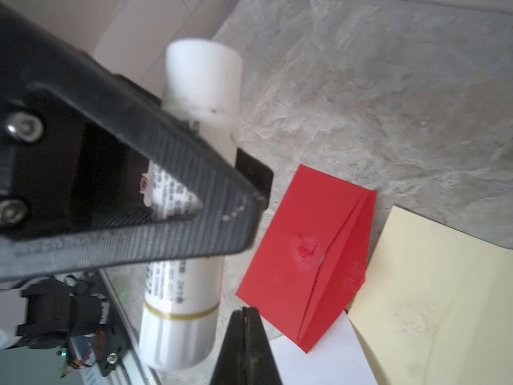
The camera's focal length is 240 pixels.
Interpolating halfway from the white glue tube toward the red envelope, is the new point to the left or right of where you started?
right
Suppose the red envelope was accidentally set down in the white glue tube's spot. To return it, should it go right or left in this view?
right
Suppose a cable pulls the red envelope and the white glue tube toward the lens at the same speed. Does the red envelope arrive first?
no
